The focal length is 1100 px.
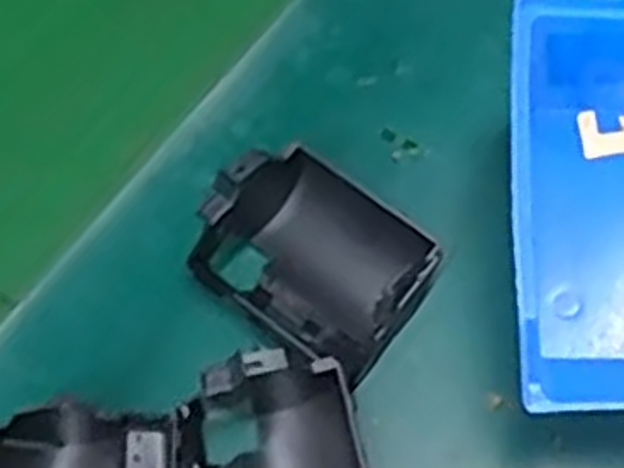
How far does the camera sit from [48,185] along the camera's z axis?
42.9 cm

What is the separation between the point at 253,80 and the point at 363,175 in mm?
57

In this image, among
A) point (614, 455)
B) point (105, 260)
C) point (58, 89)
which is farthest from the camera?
point (58, 89)

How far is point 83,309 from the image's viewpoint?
38.6cm

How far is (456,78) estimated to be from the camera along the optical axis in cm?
41.3

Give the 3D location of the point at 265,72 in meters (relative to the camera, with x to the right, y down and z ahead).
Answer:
(-0.017, -0.061, 0.417)

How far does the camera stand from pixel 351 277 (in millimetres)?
363

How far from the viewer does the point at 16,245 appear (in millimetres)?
416

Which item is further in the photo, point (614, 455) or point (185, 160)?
point (185, 160)

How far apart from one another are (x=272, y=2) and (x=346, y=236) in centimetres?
13.1

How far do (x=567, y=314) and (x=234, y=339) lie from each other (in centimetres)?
11.4

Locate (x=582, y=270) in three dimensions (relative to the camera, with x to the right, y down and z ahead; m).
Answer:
(0.092, 0.013, 0.369)

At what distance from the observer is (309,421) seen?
1.142ft

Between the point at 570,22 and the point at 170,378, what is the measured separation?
17.9 centimetres

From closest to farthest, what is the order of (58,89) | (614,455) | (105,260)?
(614,455)
(105,260)
(58,89)

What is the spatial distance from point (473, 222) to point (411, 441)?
0.259ft

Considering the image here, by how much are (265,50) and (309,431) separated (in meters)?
0.151

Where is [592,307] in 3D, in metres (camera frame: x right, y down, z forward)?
(0.094, 0.025, 0.363)

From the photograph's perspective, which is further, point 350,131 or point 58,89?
point 58,89

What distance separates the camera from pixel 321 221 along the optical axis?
1.217ft

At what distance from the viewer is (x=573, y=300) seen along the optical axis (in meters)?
0.364

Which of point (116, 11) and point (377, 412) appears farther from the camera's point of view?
point (116, 11)

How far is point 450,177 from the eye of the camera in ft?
1.287
